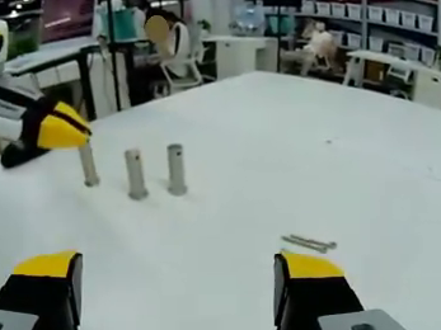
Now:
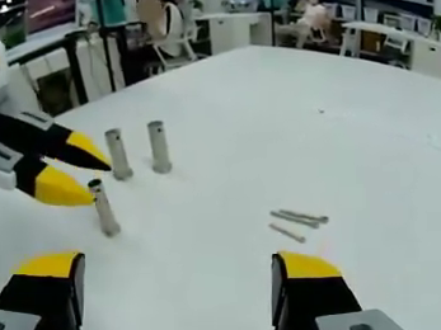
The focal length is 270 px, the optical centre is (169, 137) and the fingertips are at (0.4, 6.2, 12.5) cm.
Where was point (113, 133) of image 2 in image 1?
[133, 153]
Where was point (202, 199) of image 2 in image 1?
[215, 222]
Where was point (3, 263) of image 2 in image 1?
[4, 267]
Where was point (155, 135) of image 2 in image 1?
[174, 158]
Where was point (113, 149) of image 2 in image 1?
[131, 168]
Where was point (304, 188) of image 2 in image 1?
[312, 214]
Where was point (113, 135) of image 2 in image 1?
[133, 154]
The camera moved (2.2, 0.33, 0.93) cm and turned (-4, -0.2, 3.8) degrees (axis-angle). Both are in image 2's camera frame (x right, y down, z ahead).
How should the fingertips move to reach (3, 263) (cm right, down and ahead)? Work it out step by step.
Same point in image 1: (4, 267)
Lens distortion: too large to triangulate
Depth ≈ 22.1 cm
Right of the camera ≈ -17.5 cm
Down from the camera ≈ 13.2 cm
From the fingertips = (right, down, depth) - fingertips = (-17.5, 13.2, 22.1) - (0.4, 6.2, 12.5) = (-17.9, 7.0, 9.6) cm
Is that point where the fingertips would close? no
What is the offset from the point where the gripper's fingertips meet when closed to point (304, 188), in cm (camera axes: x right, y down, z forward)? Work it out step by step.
Same point in image 1: (312, 214)
Lens distortion: too large to triangulate
Depth ≈ 27.6 cm
Right of the camera ≈ 15.3 cm
Down from the camera ≈ 5.8 cm
From the fingertips = (right, down, depth) - fingertips = (15.3, 5.8, 27.6) - (0.4, 6.2, 12.5) = (14.9, -0.4, 15.1) cm
Is that point where the fingertips would close? no
